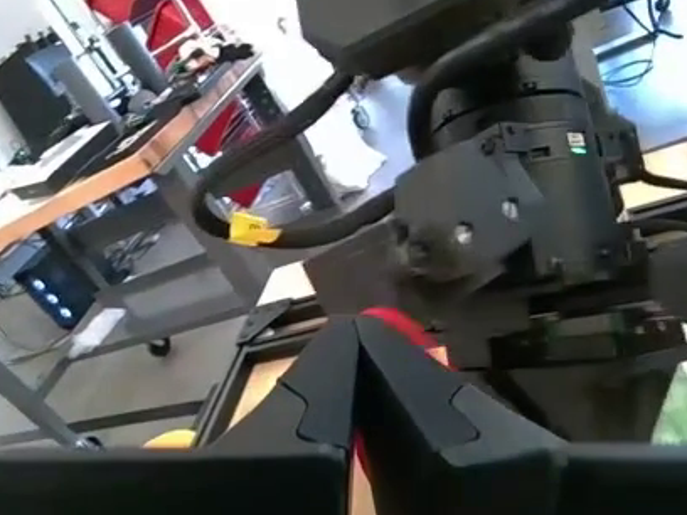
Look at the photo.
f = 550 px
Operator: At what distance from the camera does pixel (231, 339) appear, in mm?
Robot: ~2324 millimeters
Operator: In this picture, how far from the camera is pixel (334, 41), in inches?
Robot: ~5.5 inches
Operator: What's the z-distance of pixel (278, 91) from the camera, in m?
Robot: ~1.631 meters
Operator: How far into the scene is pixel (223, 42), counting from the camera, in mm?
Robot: ~1523 millimeters
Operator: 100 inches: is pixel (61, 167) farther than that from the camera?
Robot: no
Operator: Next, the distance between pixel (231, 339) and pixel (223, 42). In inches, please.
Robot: ~49.6 inches
